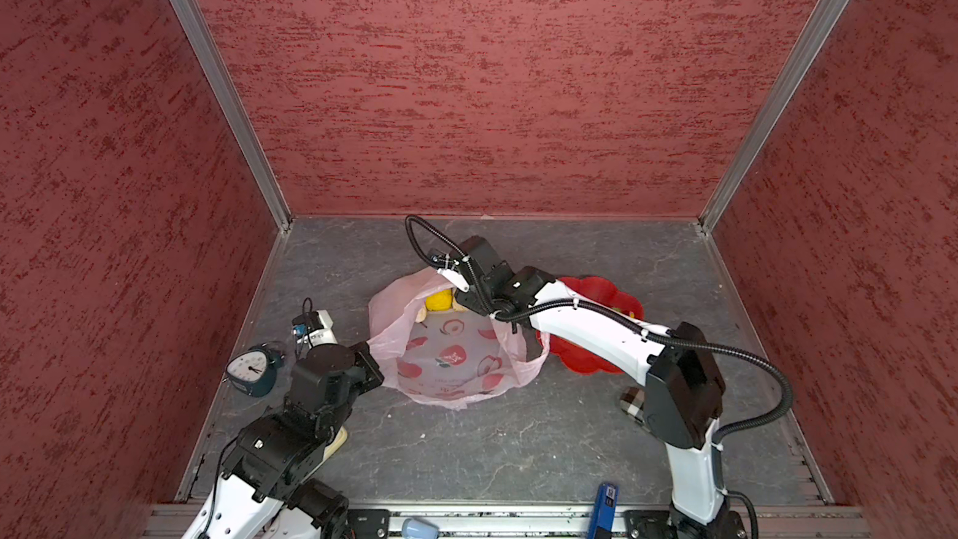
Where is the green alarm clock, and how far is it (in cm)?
(248, 369), 89.7 cm
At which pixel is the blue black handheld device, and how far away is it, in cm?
(608, 493), 76.7 cm
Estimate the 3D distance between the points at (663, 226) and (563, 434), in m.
0.669
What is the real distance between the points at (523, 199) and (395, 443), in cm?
69.7
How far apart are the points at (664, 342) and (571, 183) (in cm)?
72.3
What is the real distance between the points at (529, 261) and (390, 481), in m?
0.601
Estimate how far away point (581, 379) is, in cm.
94.3
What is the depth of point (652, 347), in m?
0.516
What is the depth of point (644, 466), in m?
0.832
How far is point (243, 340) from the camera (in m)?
1.049
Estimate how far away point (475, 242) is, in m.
0.677
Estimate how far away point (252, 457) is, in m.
0.491
